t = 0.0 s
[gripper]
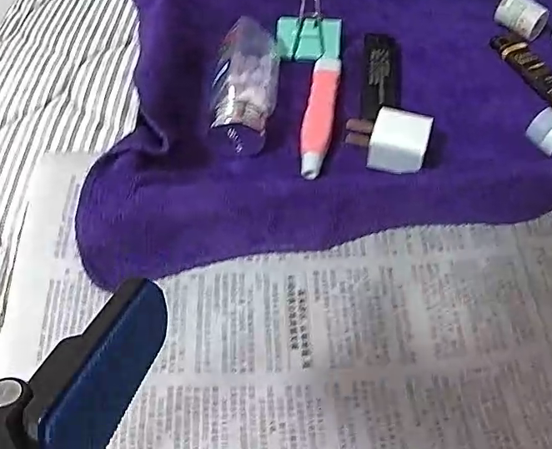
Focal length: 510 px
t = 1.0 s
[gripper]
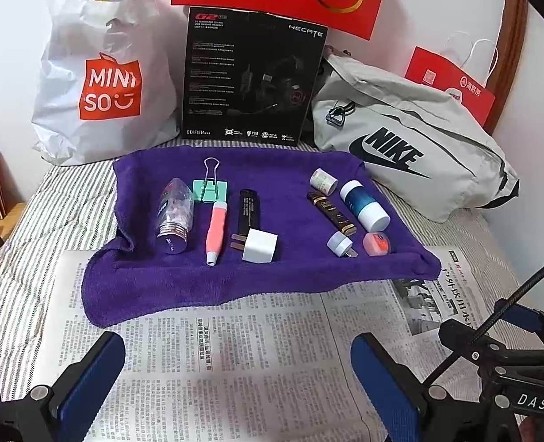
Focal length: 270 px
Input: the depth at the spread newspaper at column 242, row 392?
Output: 17.7 cm
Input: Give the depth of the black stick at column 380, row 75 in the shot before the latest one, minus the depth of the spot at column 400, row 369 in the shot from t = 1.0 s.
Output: 22.1 cm
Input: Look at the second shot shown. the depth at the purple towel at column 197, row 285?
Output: 21.4 cm
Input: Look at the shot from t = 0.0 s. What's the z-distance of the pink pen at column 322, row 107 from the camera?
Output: 28.6 cm
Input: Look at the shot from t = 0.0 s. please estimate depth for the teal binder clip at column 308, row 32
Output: 31.5 cm
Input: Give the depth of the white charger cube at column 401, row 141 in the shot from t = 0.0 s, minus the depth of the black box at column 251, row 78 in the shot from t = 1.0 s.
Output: -13.9 cm
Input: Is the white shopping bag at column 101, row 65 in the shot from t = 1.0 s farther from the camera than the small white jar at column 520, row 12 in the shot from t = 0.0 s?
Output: no
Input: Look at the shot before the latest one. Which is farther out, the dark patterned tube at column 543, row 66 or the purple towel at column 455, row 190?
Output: the dark patterned tube
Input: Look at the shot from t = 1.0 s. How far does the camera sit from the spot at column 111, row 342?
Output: 8.3 cm
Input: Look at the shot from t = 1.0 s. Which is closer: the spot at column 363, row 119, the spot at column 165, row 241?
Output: the spot at column 165, row 241
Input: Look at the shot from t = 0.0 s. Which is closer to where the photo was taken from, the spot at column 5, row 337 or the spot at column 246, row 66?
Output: the spot at column 5, row 337
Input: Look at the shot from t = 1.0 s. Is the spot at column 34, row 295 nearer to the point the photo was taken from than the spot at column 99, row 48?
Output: yes
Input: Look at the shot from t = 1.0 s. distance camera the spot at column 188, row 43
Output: 32.7 cm
